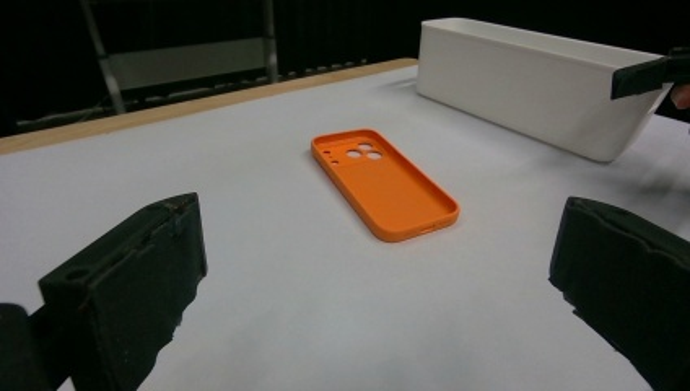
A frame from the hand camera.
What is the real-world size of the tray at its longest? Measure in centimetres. About 26.1cm.
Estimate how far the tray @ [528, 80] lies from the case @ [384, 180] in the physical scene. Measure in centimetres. About 20.9cm.
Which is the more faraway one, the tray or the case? The tray.
